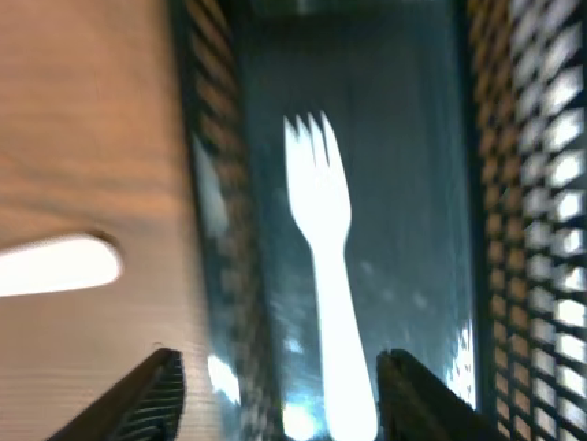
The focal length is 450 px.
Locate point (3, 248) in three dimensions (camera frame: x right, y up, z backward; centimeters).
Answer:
(-15.0, -1.4, -22.2)

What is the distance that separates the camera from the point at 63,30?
0.690 feet

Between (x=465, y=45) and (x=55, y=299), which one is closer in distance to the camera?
(x=465, y=45)

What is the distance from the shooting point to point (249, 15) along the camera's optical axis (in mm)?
206

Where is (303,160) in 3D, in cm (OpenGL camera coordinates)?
(0.4, 2.9, -21.4)

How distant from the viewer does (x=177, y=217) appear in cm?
22.2

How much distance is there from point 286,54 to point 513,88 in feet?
0.324

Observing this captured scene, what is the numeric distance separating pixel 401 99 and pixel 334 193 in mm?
54

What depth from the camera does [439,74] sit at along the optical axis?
211mm

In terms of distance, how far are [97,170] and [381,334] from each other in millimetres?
164

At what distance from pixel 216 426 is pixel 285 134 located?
157 millimetres

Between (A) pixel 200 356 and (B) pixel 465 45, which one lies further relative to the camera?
(A) pixel 200 356

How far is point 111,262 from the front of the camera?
0.222 m

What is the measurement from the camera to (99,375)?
0.231 meters

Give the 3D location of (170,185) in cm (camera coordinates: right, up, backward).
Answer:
(-6.2, 1.8, -22.0)

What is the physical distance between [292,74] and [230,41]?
0.106ft

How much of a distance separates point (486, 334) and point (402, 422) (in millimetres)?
163

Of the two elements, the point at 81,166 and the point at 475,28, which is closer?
the point at 475,28

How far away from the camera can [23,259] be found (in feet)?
0.727

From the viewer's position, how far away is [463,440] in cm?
6.0

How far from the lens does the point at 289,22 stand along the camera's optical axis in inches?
8.14
